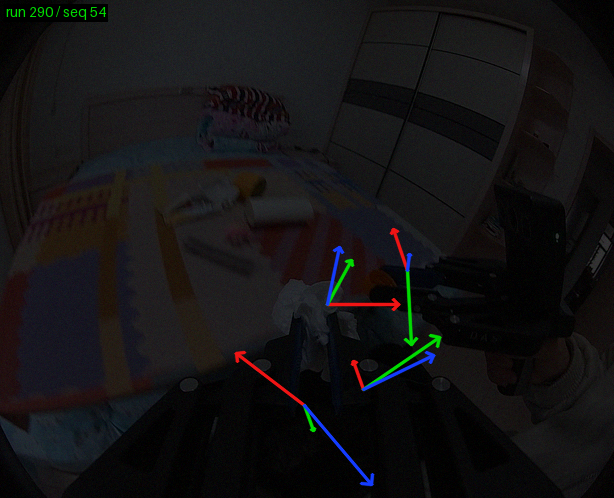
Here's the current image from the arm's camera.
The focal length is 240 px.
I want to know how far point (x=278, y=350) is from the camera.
Somewhere near 3.6 in.
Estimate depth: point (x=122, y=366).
5.5 in, roughly.
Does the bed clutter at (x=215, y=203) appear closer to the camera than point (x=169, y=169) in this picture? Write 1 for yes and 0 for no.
1
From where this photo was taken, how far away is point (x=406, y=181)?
It's 70.7 in away.
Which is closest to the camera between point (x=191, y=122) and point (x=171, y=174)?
Going with point (x=171, y=174).
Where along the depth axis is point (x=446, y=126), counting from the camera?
Depth: 54.7 in.
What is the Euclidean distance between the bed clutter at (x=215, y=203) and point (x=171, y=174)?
I get 7.2 in.
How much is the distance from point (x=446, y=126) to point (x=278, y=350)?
Best guess: 78.4 in.
